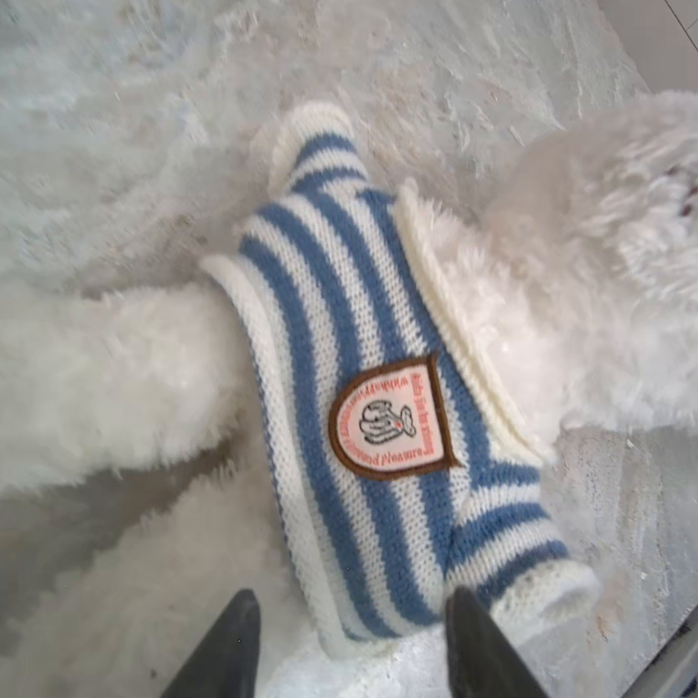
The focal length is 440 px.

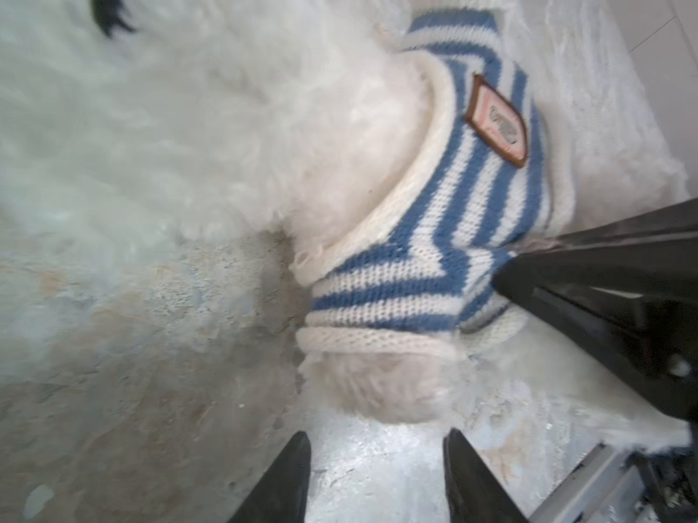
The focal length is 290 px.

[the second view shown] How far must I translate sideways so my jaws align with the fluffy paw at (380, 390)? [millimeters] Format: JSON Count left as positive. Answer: {"left_mm": -2}
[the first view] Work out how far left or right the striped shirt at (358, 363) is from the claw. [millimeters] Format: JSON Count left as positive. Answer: {"left_mm": -3}
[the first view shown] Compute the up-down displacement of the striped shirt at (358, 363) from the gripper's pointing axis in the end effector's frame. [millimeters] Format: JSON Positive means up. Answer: {"up_mm": 25}
